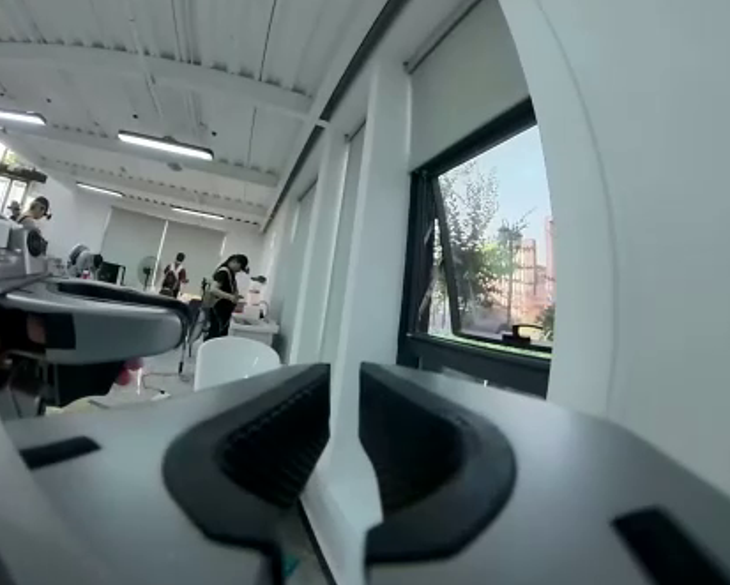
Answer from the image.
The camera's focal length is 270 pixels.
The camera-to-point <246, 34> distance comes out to 1.17 m.
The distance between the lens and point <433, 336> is 1.06 m.
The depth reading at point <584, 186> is 0.33 m.
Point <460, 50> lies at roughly 0.83 m from the camera.
